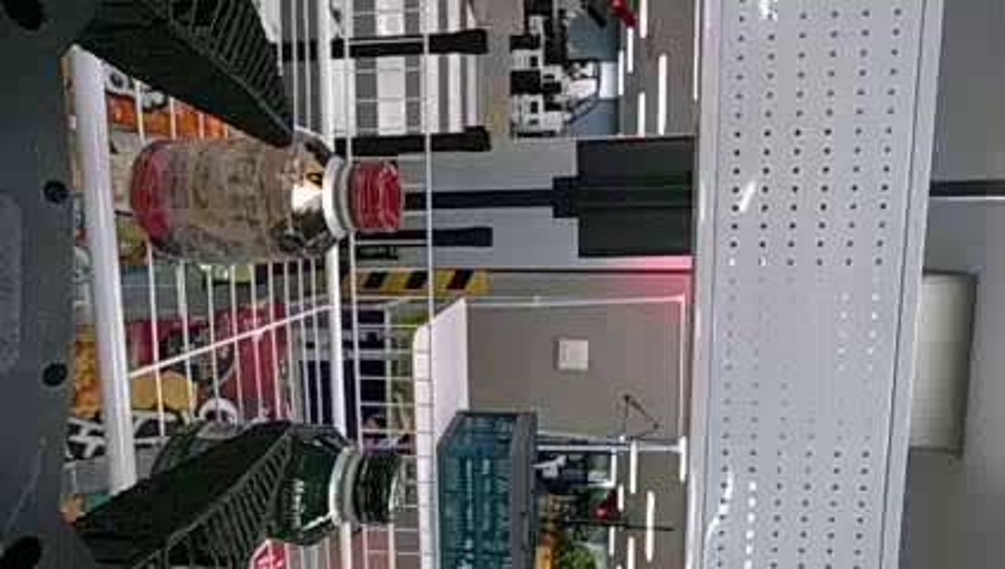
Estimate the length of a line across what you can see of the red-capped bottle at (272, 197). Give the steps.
Real size ≈ 13.2 cm
Opposite edges: (132, 207), (399, 189)
Apparent size = √((399 - 132)² + (207 - 189)²) = 268 px
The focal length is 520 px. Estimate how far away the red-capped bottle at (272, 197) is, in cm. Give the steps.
Distance from the camera = focal length · real size / apparent size = 520 · 13.2 / 268 = 25.6 cm
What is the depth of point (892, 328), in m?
0.45
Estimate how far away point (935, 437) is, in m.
2.01
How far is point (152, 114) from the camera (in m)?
0.46
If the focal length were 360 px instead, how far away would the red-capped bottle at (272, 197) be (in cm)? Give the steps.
Distance from the camera = focal length · real size / apparent size = 360 · 13.2 / 268 = 17.7 cm
